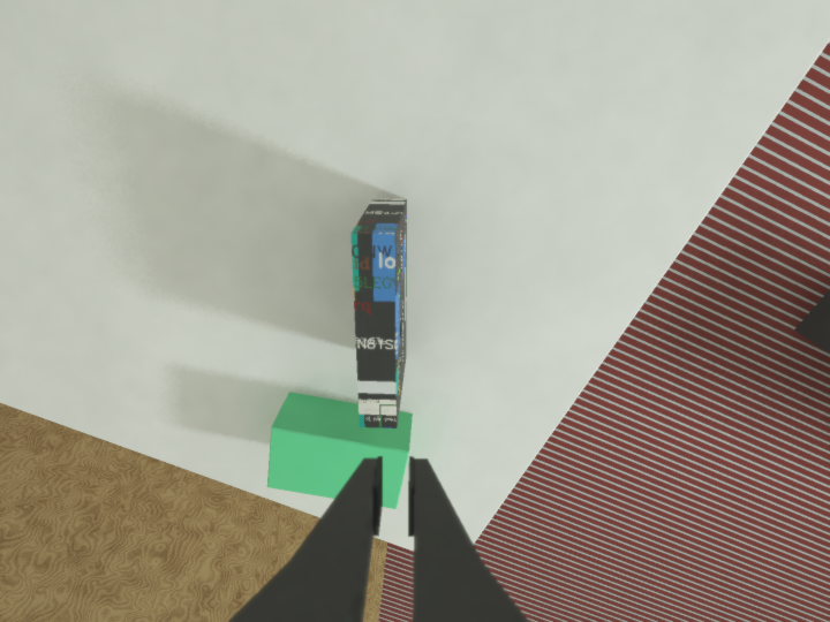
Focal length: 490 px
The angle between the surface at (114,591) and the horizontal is 90 deg.
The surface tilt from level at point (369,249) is 0 deg.
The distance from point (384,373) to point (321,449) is 11.6 centimeters.
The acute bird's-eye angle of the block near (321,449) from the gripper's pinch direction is 10 deg.
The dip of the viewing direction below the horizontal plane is 66 deg.
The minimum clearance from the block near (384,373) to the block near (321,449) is 4.8 centimeters.
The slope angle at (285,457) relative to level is 0 deg.
